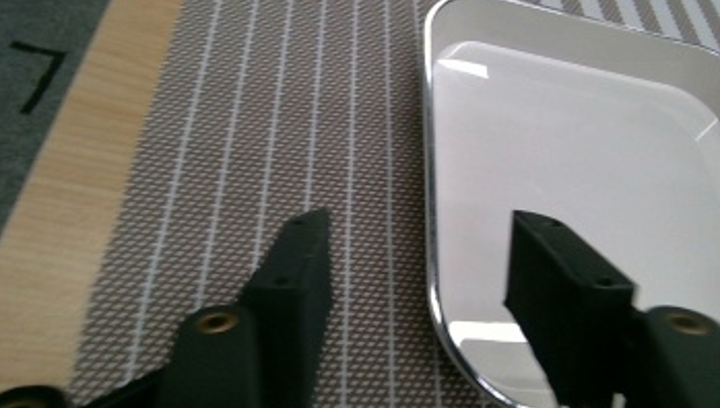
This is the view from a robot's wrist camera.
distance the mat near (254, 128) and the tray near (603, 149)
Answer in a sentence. A straight line from the mat near (254, 128) to the tray near (603, 149) would be 13.1 cm long.
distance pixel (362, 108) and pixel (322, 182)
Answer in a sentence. A straight line from pixel (362, 108) to pixel (322, 182) would be 3.4 cm long.
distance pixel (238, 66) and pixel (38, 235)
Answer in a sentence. A straight line from pixel (238, 66) to pixel (38, 235) would be 7.9 cm long.
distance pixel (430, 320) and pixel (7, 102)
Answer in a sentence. A straight line from pixel (430, 320) to pixel (7, 102) would be 100.1 cm long.
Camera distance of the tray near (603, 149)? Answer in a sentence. The z-distance from the camera to the tray near (603, 149) is 17.1 cm.
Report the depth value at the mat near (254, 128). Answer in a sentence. Looking through the camera, the mat near (254, 128) is about 14.5 cm away.
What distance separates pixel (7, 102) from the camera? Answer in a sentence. Pixel (7, 102) sits 84.7 cm from the camera.
